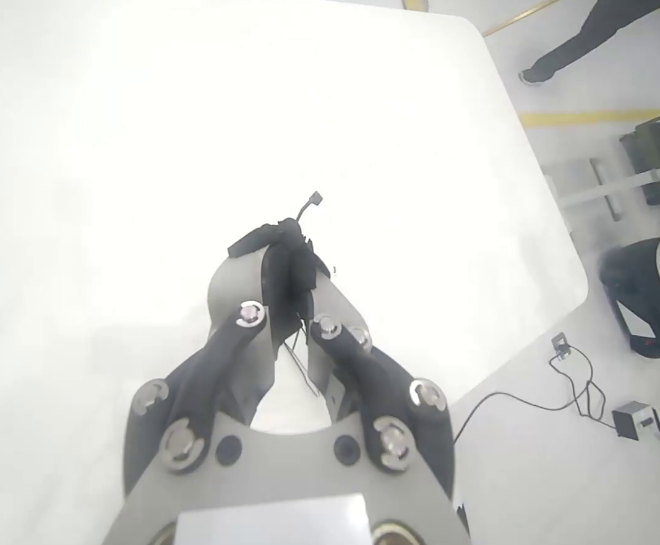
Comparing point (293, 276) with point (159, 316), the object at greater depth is point (159, 316).
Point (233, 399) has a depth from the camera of 7.6 cm.
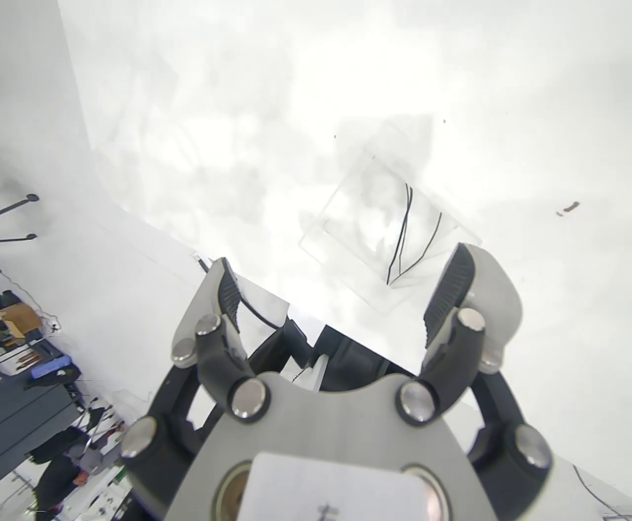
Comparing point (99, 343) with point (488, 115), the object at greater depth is point (99, 343).
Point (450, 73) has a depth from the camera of 13.9 cm.
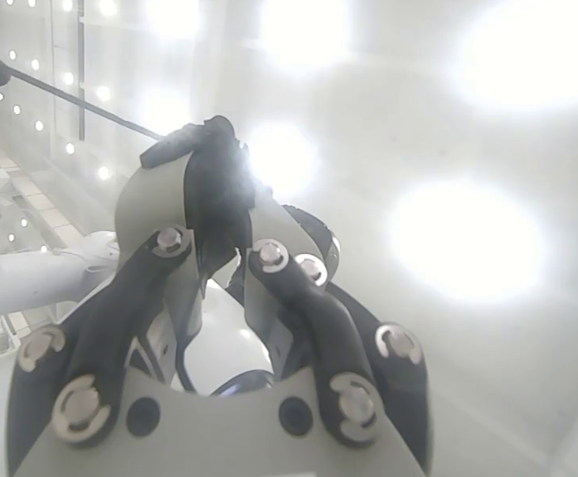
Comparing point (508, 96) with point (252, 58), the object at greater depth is point (252, 58).
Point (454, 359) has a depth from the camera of 441.1 cm.
